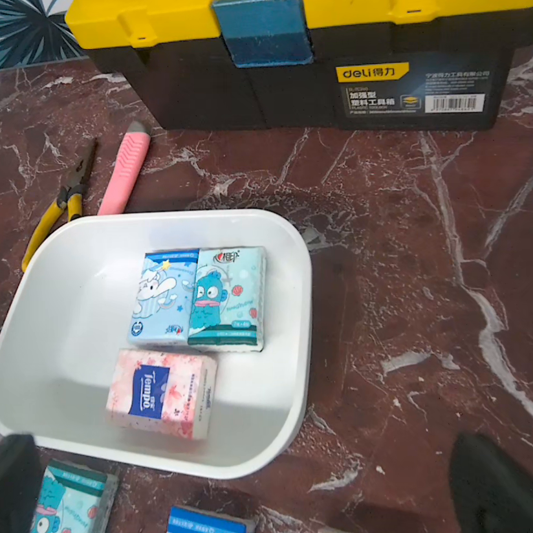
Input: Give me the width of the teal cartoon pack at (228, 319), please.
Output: 57 mm
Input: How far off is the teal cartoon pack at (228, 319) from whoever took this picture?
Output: 326 mm
